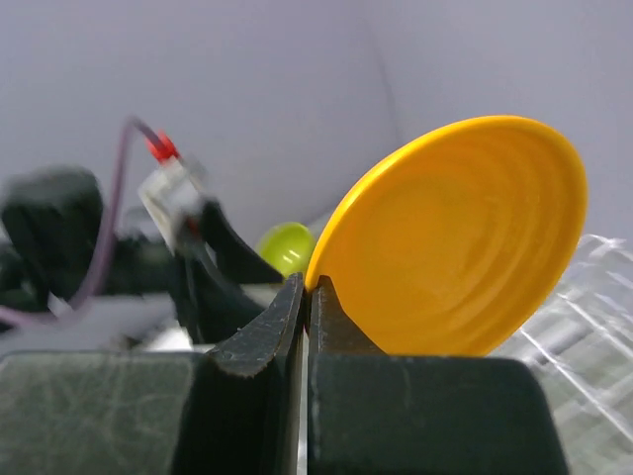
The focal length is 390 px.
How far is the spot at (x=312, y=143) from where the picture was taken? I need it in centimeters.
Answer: 74.2
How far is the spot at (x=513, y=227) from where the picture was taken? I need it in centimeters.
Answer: 17.9
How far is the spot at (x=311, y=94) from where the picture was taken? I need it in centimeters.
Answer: 68.8
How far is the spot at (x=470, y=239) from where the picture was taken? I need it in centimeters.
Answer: 18.2
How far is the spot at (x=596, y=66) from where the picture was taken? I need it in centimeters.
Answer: 33.8
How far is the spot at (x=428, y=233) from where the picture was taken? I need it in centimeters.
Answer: 17.3
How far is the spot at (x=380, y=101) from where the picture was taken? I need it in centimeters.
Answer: 75.4
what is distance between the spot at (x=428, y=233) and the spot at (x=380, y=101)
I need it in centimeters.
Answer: 63.8
